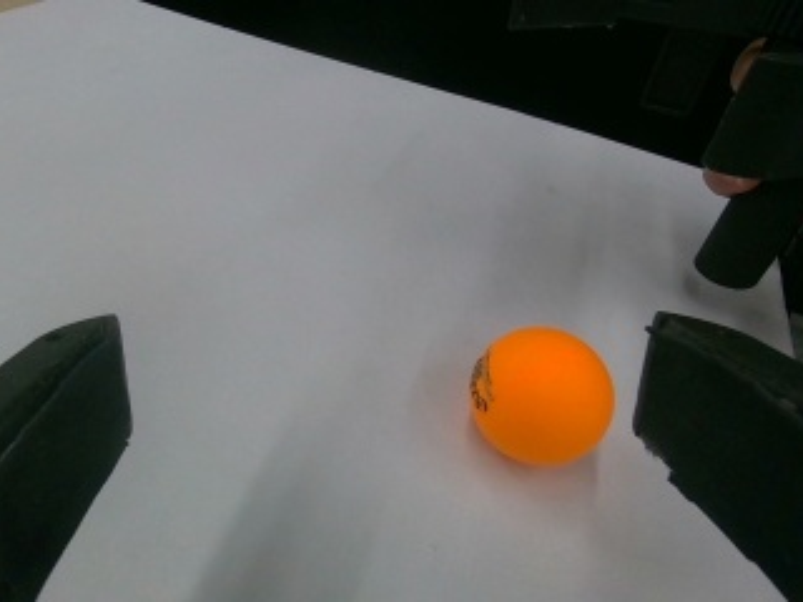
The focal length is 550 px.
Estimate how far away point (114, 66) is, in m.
0.335
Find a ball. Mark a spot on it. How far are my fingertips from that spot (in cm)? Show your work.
Where the fingertips would meet: at (372, 337), depth ≈ 11.4 cm
Ball: at (545, 392), depth ≈ 14.5 cm
Ahead = object depth - fingertip depth = 14.5 - 11.4 = 3.1 cm
Right of the fingertips ≈ 4.9 cm
Down from the fingertips ≈ 1.7 cm
Straight-line distance = sqrt(ahead^2 + right^2 + down^2) = sqrt(3.1^2 + 4.9^2 + 1.7^2) = 6.0 cm
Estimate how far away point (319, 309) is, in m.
0.205
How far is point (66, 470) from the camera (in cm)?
7.1
